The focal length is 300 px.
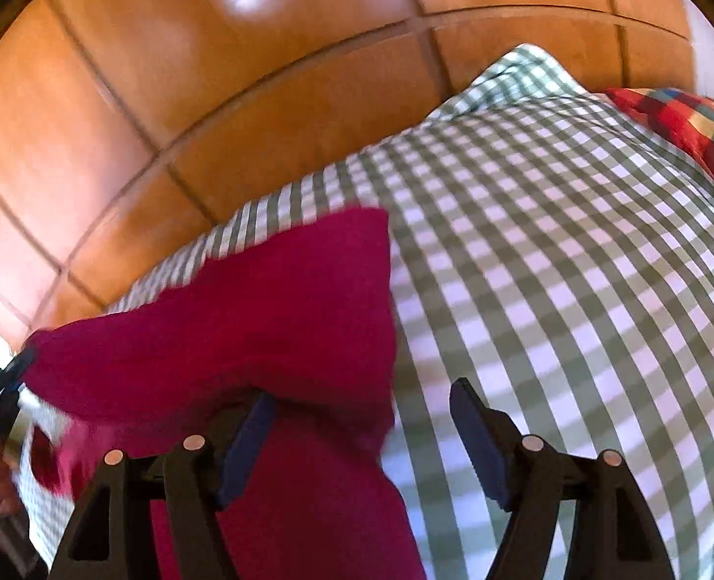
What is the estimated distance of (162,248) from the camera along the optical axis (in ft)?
1.485

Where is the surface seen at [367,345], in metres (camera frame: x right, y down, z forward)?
(0.006, 0.032, 0.171)

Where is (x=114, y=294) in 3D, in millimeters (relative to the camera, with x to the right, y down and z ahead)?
(-523, -1, 502)

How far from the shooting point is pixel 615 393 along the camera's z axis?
10.4cm

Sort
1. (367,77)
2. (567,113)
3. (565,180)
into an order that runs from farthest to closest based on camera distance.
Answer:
(367,77), (567,113), (565,180)

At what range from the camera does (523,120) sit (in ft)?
0.880

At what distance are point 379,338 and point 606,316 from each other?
13.7 cm

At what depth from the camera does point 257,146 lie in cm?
36.8

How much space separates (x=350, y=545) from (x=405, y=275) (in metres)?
0.163

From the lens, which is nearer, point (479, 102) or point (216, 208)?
point (479, 102)

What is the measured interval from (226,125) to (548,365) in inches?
16.88

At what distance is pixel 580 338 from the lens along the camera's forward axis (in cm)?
13.1

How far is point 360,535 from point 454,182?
0.870ft

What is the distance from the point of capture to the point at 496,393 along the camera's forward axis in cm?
13.3

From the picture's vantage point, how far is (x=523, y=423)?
0.118 m

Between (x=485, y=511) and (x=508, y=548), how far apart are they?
3.21 inches

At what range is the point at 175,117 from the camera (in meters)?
0.309

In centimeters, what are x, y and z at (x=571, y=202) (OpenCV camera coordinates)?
(16.6, -7.2, 18.8)

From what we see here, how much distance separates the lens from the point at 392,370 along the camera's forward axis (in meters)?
0.162

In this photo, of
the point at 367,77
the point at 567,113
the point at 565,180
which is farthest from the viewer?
the point at 367,77

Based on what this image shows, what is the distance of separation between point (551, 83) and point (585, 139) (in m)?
0.151

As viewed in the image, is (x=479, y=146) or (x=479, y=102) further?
(x=479, y=102)

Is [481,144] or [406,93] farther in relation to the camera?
[406,93]
